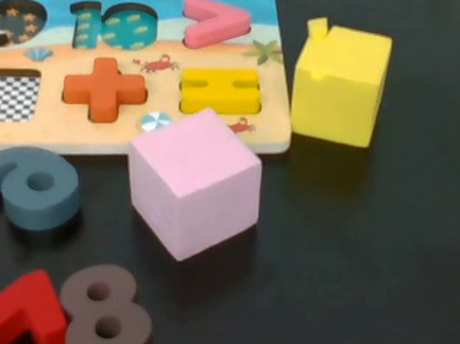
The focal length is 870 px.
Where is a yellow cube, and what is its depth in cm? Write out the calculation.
Position in the image: (342, 67)
Endpoints: (325, 139), (350, 29)
Size in pixels = sqrt((350 - 325)^2 + (139 - 29)^2) = 113 px
Real size ≈ 4.4 cm
Distance = focal length * real size / size in pixels = 870 * 4.4 / 113 = 33.9 cm
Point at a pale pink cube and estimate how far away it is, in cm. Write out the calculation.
Position in the image: (194, 172)
Endpoints: (168, 127), (225, 239)
Size in pixels = sqrt((225 - 168)^2 + (239 - 127)^2) = 126 px
Real size ≈ 4.1 cm
Distance = focal length * real size / size in pixels = 870 * 4.1 / 126 = 28.3 cm
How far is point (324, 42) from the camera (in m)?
0.331
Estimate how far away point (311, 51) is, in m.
0.326
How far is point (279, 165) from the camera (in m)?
0.316
